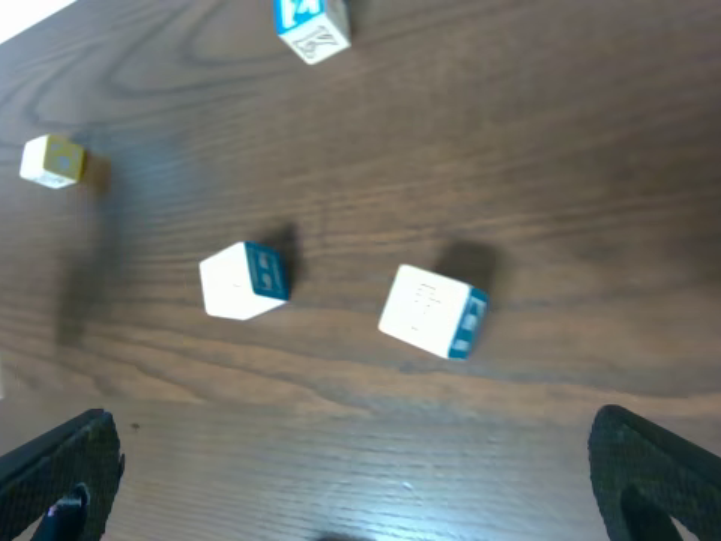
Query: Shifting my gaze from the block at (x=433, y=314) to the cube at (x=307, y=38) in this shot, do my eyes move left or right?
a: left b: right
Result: a: left
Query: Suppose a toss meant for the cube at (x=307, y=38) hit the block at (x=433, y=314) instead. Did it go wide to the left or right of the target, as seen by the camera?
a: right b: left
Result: a: right
